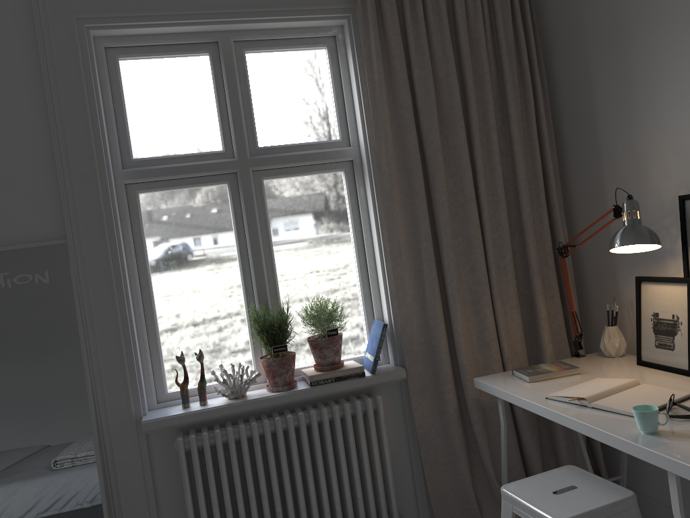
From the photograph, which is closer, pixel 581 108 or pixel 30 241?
pixel 30 241

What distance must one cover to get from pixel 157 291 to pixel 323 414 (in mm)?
857

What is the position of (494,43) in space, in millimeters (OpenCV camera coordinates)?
(672, -960, 2690)

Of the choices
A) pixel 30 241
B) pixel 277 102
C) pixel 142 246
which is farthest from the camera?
pixel 277 102

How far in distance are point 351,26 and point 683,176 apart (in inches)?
57.1

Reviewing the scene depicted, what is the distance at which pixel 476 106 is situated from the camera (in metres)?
2.60

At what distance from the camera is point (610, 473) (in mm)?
2733

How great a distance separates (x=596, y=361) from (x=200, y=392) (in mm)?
1595

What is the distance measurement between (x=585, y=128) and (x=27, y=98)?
89.0 inches

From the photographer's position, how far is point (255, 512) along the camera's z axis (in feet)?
7.67

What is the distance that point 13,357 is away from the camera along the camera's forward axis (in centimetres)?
221

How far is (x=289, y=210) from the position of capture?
8.66ft

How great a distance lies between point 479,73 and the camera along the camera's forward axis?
8.67 feet

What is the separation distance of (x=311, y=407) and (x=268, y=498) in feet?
1.40

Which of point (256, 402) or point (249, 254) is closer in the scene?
point (256, 402)

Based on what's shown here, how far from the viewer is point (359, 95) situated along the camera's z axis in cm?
260

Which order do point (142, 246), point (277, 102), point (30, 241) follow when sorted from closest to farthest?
point (30, 241), point (142, 246), point (277, 102)

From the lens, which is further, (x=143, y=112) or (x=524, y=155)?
(x=524, y=155)

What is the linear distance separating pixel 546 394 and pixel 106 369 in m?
1.63

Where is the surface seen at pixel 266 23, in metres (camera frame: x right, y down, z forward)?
(-0.33, -0.98, 2.51)

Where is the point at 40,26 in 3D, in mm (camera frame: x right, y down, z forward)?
(-1154, -871, 2261)

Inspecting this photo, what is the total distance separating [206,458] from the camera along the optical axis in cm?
229

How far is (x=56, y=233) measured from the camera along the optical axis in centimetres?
229
